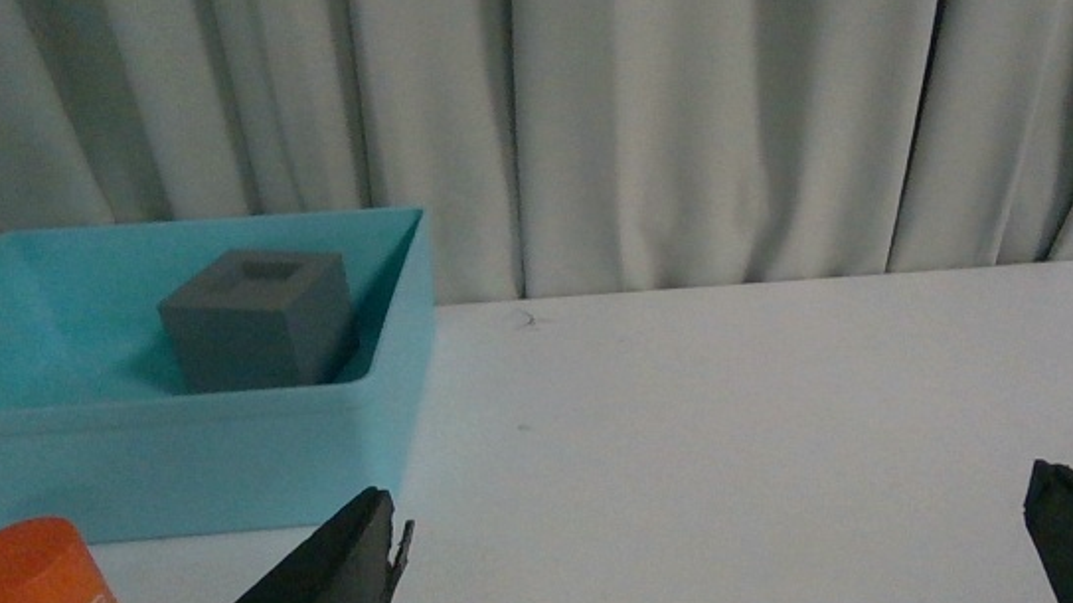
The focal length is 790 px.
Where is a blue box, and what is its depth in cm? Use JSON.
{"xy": [244, 461], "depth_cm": 42.5}
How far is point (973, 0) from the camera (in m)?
0.570
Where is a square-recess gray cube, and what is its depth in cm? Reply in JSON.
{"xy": [261, 319], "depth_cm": 50.9}
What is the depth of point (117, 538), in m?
0.452
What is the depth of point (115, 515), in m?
0.441
